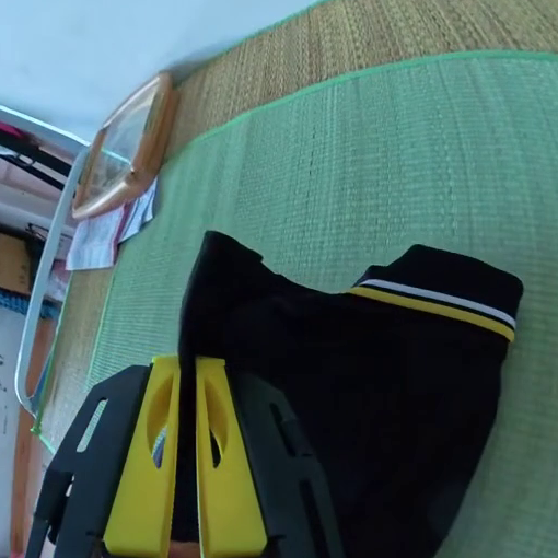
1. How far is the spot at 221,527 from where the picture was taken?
~5.1 centimetres.
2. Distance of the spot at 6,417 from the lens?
~218.7 centimetres.
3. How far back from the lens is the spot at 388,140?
~41.2 centimetres.
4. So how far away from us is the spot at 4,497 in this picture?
~190.1 centimetres.
